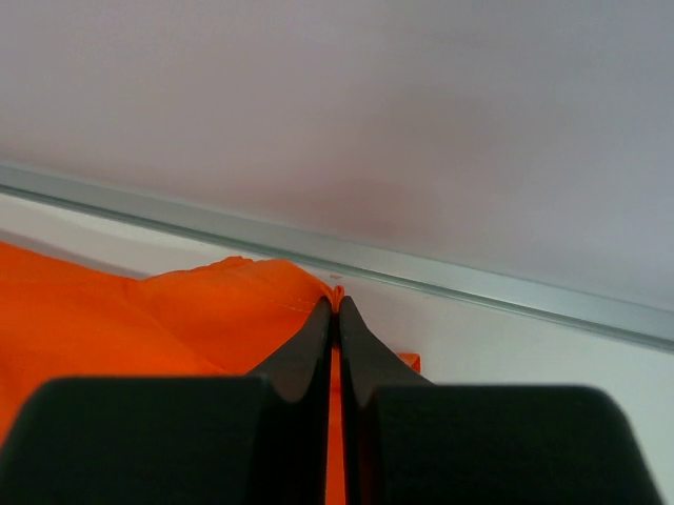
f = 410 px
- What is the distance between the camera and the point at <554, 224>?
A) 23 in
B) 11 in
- B
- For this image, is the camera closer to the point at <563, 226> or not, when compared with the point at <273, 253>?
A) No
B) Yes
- B
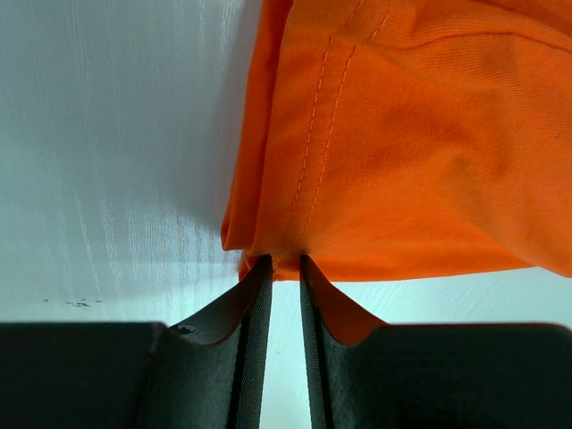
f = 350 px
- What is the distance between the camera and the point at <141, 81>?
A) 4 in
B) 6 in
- A
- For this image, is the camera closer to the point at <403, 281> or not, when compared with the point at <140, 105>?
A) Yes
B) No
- B
